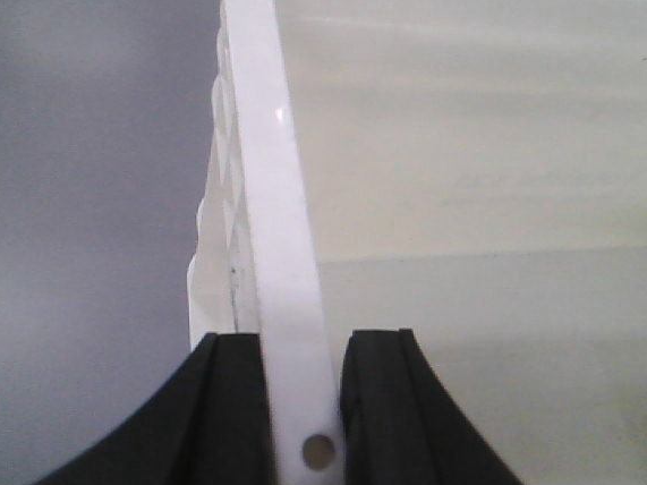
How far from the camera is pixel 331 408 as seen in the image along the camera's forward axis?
96 mm

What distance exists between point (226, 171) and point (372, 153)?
11.2cm

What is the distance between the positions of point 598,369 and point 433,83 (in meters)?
0.261

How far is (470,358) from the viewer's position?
36.7cm

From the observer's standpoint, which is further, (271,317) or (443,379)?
(443,379)

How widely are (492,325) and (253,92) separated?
297 mm

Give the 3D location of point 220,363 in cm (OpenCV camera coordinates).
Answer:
(-1.8, 2.1, 10.0)

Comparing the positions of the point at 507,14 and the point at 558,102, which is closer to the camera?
the point at 507,14

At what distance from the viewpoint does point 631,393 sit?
1.251 feet

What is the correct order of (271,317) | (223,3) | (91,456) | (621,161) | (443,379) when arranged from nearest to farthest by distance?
(91,456) < (271,317) < (223,3) < (621,161) < (443,379)

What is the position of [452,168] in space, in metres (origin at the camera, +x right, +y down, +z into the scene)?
(0.069, -0.039, 0.300)

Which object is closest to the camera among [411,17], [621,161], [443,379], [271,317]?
[271,317]

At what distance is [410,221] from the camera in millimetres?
348

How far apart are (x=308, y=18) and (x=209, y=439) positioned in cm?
14.0

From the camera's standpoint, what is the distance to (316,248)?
36.5 centimetres

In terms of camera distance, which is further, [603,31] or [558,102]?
[558,102]

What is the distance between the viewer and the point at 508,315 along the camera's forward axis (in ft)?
1.272

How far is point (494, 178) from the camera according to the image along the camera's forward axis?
31.9cm

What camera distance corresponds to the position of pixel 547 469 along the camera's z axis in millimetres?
343

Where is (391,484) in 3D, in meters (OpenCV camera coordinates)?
(0.009, 0.030, 0.072)

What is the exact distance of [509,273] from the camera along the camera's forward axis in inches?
15.86

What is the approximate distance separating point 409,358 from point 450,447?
2.1 centimetres

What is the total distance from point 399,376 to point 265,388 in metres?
0.022
